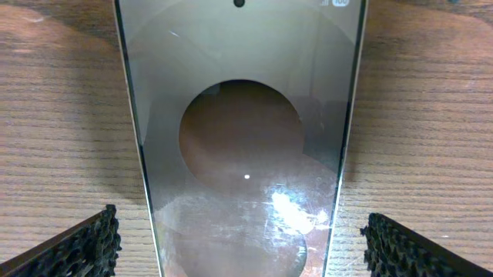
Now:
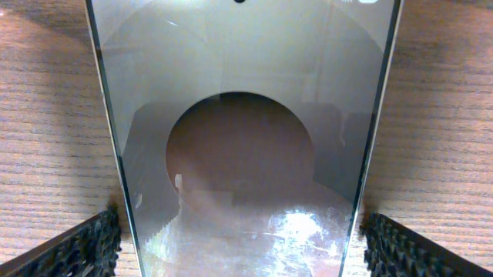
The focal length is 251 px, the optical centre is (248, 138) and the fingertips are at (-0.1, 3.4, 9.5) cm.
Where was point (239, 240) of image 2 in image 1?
[241, 210]
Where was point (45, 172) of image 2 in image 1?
[71, 156]
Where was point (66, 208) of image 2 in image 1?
[89, 188]
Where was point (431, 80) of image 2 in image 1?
[398, 68]
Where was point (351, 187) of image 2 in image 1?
[335, 159]
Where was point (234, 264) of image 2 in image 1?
[237, 232]
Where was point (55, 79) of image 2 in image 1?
[84, 73]
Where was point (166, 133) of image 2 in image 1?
[179, 115]
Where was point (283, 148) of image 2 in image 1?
[277, 128]
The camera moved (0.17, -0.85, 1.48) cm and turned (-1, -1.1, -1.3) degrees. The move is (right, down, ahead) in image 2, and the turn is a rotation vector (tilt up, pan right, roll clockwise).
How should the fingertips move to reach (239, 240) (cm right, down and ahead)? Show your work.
In image 1: (241, 210)
Lens distortion: small
With the camera's turn undone = (241, 210) rotated by (1, 1.1, 1.3) degrees = (244, 205)
Shift in y = 205 - 240 = -35 px
Pixels from centre = 205 - 138 = 67 px
Depth = (focal length * move down - pixels from centre * move ahead) / shift = (251 * (-0.85) - 67 * 1.48) / (-35) = (-213.35 - 99.16) / (-35) = -312.51 / (-35) = 8.9 cm
Right of the camera = (x - centre x) * depth / focal length = (239 - 248) * 8.9 / 251 = -0.3 cm
Down from the camera = (y - centre y) * depth / focal length = (240 - 138) * 8.9 / 251 = 3.6 cm
Offset = (right, down, depth) - fingertips = (-0.3, 3.6, 8.9) - (-0.1, 3.4, 9.5) = (-0.2, 0.2, -0.6) cm
Between the fingers? yes
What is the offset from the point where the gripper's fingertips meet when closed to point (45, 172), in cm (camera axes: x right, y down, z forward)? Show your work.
In image 1: (71, 156)
Lens distortion: small
With the camera's turn undone = (71, 156) rotated by (1, 1.1, 1.3) degrees = (78, 147)
Shift in x = 78 - 45 = 33 px
Pixels from centre = 78 - 248 = -170 px
Depth = (focal length * move right - pixels from centre * move ahead) / shift = (251 * 0.17 - (-170) * 1.48) / 33 = (42.67 - (-251.6)) / 33 = 294.27 / 33 = 8.9 cm
Right of the camera ≈ -7.4 cm
Down from the camera ≈ 1.2 cm
Offset = (right, down, depth) - fingertips = (-7.4, 1.2, 8.9) - (-0.1, 3.4, 9.5) = (-7.3, -2.2, -0.6) cm
Between the fingers? no
